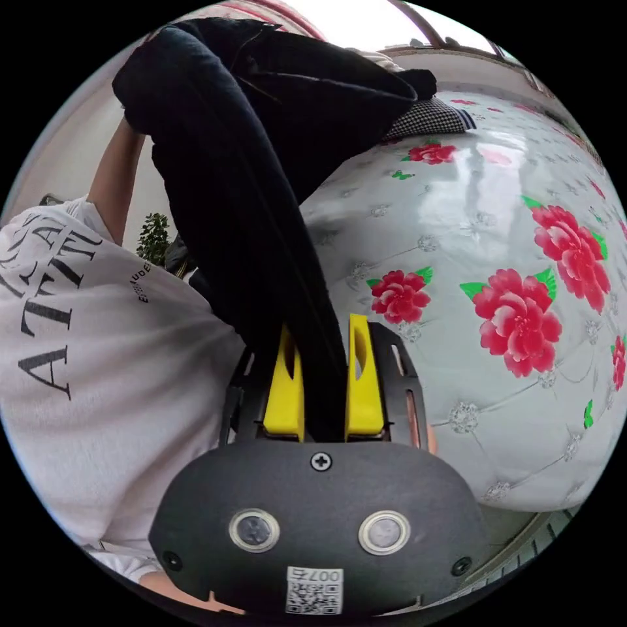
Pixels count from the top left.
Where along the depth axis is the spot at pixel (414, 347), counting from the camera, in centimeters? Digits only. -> 15.8
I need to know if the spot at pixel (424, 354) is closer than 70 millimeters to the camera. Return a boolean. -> false
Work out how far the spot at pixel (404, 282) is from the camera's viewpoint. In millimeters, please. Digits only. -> 186
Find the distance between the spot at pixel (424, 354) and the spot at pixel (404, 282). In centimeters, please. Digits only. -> 8.0
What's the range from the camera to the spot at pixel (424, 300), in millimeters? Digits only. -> 168
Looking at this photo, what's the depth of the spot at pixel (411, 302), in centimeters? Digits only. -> 17.4
